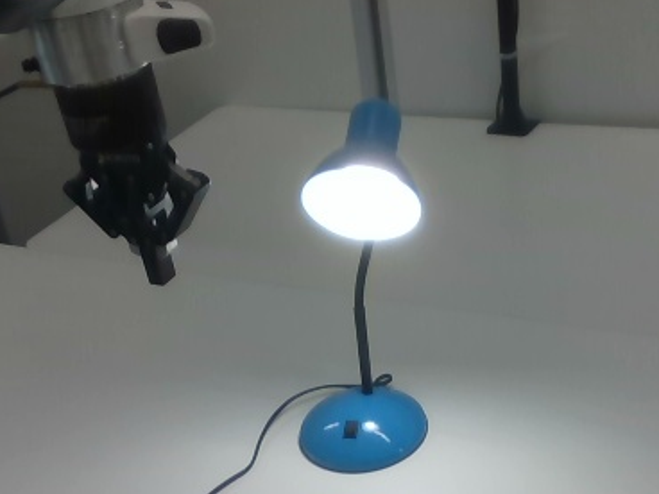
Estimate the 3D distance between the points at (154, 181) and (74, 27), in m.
0.132
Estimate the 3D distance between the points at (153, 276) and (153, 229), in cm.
4.7
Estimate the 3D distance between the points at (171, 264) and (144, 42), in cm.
18.7
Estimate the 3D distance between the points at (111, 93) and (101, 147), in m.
0.042
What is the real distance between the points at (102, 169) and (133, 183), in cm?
3.2
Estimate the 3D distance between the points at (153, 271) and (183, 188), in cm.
9.3
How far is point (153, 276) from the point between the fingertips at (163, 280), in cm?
1.4
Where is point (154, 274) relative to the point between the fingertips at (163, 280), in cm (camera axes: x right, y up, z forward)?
-0.5, 0.3, -1.5
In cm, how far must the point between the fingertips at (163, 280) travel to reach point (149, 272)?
1.7
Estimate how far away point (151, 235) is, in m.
0.870
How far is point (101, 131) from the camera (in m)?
0.803
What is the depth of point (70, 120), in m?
0.809
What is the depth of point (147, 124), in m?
0.816
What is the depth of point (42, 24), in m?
0.760
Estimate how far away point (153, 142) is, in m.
0.823
